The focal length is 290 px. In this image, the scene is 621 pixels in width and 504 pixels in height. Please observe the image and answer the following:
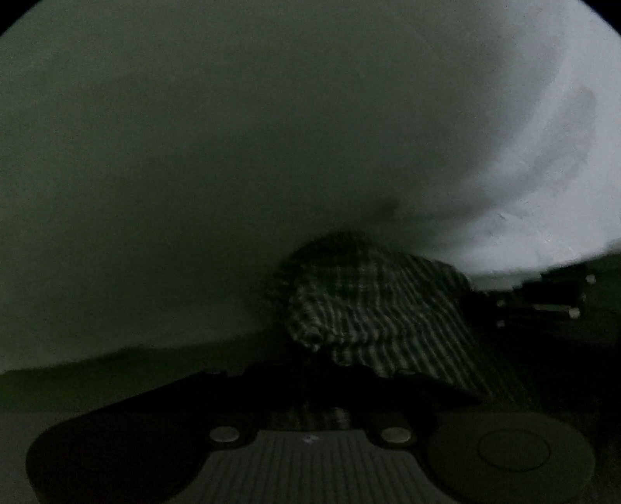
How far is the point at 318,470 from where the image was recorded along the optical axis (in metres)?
0.051

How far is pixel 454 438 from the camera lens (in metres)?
0.054

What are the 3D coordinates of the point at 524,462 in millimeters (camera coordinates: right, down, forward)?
(48, 40, 41)

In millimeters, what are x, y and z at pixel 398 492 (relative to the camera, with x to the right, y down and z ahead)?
(18, 42, 43)

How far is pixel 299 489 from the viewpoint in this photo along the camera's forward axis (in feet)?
0.150

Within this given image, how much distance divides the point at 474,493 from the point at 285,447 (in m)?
0.042

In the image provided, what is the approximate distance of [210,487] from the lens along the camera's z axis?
44mm

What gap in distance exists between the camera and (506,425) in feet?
0.178

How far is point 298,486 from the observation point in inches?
1.83

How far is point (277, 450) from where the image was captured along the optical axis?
57 millimetres

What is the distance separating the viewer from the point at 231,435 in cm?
6.0

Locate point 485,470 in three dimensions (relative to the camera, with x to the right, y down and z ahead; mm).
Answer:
(38, 40, 43)

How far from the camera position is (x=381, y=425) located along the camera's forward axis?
2.49 inches
